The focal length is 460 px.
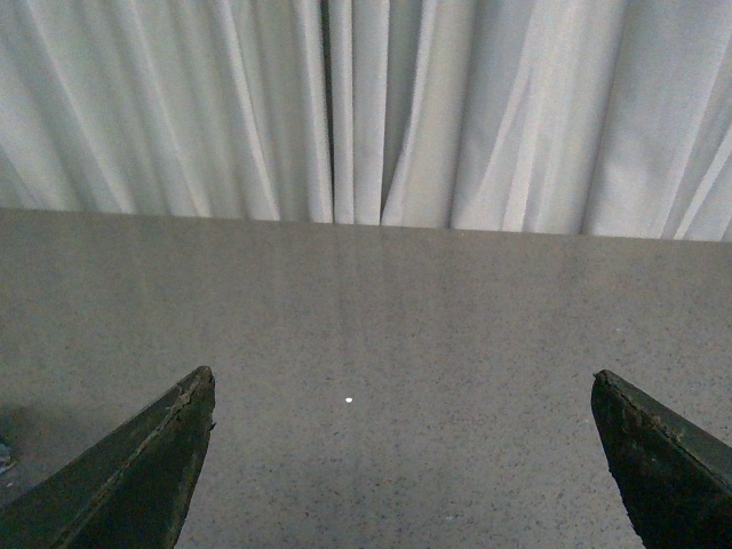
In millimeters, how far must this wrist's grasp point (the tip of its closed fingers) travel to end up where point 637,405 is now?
46

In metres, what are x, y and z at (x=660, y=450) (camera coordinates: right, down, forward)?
(0.050, 0.029, 0.077)

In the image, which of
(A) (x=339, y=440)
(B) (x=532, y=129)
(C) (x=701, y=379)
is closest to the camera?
(A) (x=339, y=440)

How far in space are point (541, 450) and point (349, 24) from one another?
1.586ft

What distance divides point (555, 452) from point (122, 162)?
2.392ft

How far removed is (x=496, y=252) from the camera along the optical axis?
1.979 feet

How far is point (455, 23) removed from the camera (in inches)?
20.48

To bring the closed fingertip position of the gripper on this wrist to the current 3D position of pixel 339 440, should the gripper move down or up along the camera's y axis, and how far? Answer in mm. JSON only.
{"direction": "down", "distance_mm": 103}

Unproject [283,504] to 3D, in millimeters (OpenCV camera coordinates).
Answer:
(-57, 155, 311)

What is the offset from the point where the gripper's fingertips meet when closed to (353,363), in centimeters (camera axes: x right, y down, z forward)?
(-2.0, 5.6, 33.2)

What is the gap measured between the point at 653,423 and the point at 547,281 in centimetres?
48.8

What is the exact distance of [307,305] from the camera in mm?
516

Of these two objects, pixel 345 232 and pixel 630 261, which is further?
pixel 345 232

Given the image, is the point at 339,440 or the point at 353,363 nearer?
the point at 339,440

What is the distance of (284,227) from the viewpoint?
696mm

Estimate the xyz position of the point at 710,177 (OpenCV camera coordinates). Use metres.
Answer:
(0.418, -0.124, 0.547)

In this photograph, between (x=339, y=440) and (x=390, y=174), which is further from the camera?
(x=390, y=174)

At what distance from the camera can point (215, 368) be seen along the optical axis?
431mm

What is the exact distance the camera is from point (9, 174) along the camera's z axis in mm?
750

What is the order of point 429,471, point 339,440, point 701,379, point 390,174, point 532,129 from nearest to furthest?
point 429,471
point 339,440
point 701,379
point 532,129
point 390,174

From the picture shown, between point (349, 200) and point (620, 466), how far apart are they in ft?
1.979

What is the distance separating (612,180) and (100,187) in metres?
0.766

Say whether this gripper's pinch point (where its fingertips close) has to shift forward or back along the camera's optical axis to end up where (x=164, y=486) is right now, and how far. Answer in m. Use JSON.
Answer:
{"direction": "back", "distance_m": 0.022}

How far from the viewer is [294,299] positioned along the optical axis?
0.528 metres

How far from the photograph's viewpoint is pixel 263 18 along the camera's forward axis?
56.9 centimetres

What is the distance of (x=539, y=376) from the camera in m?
0.408

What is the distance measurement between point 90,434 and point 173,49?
0.504 m
